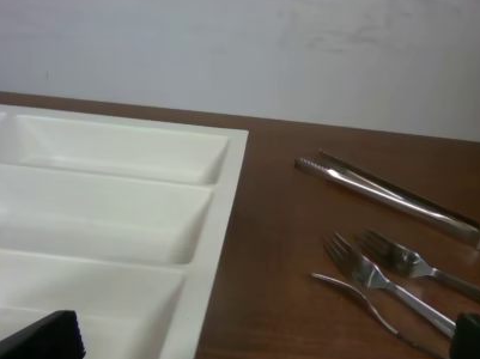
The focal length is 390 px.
1. If I flick the slim steel utensil located at column 330, row 168 sideways toward whichever left-or-right border of the image is farthest, does it go right or left?
left
2. Which border of the frame, left or right, lies nearest the thin metal utensil located at column 341, row 285?
right
3. Reading the camera's view from left to right, is the gripper reached before the slim steel utensil located at column 330, row 168?
yes
4. If the image were rotated a full 360 degrees, which side would the thin metal utensil located at column 341, row 285 be on, left or right?
right
